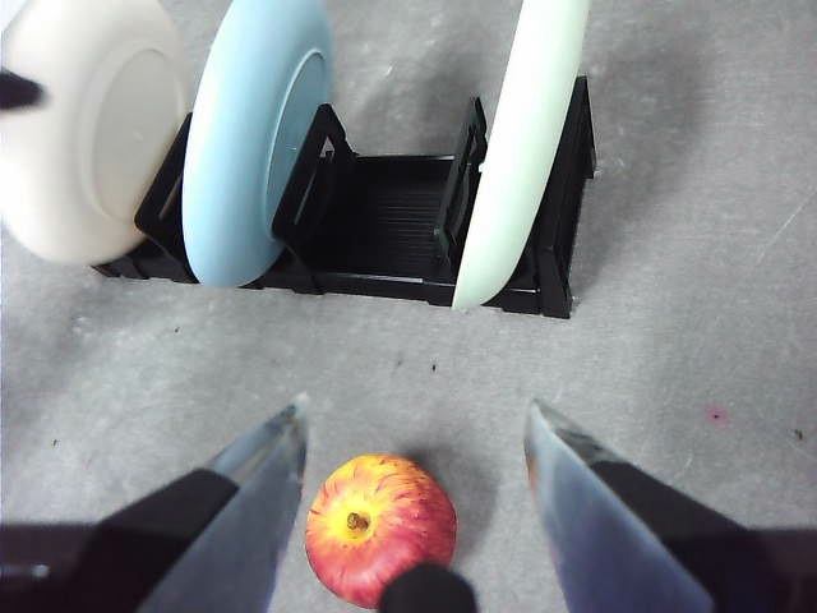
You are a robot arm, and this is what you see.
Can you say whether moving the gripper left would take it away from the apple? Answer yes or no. no
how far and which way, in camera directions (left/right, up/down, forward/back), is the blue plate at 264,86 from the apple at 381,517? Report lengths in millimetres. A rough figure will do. left by 59 millimetres, up by 207 millimetres, forward by 21 millimetres
